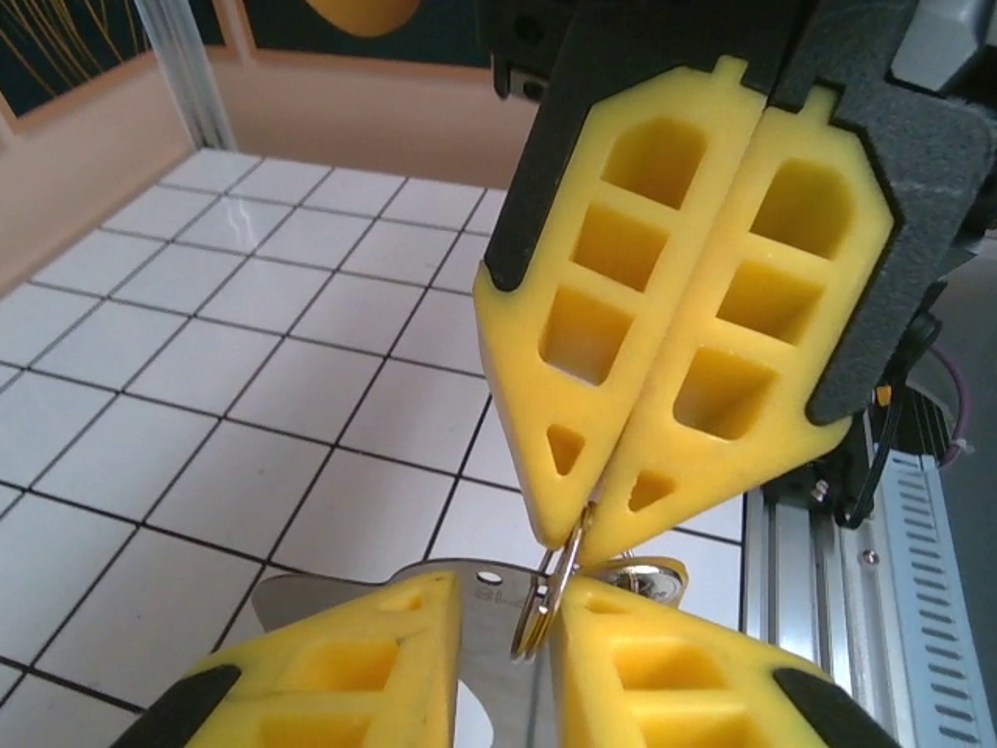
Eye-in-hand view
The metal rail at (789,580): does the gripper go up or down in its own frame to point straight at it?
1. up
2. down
2.
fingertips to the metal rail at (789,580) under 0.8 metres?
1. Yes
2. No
1.
